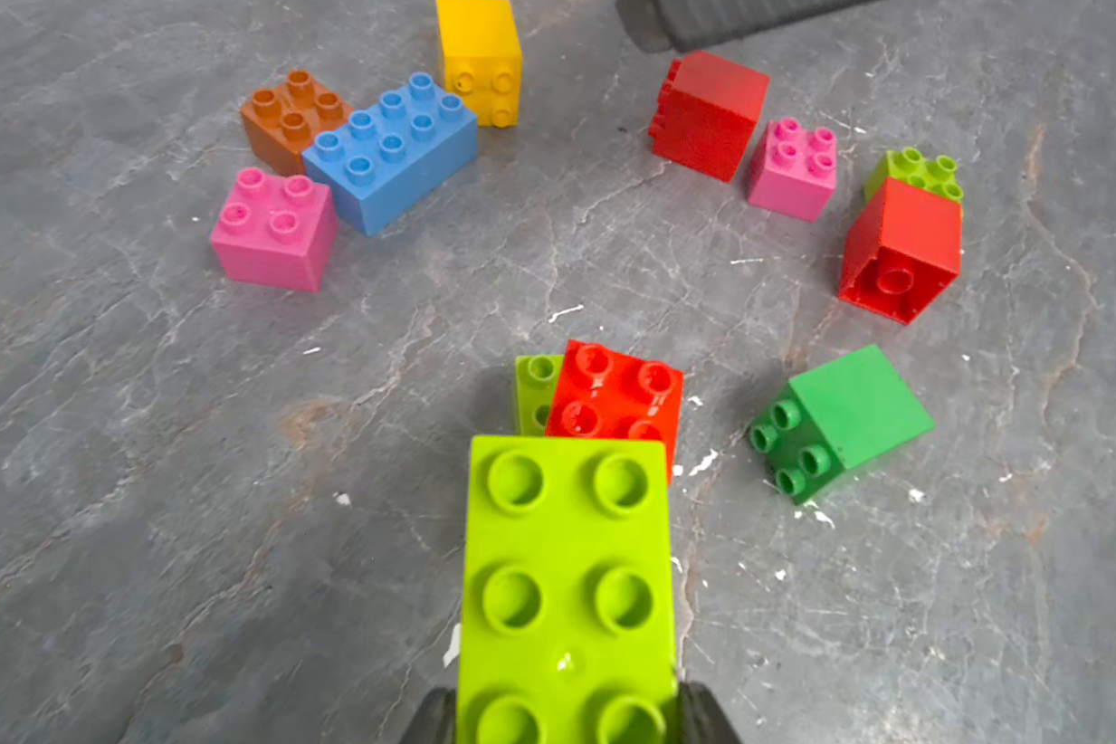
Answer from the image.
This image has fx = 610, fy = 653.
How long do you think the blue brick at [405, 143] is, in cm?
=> 6.5 cm
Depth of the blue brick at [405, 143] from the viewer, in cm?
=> 23.0 cm
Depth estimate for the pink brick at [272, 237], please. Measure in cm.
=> 20.6 cm
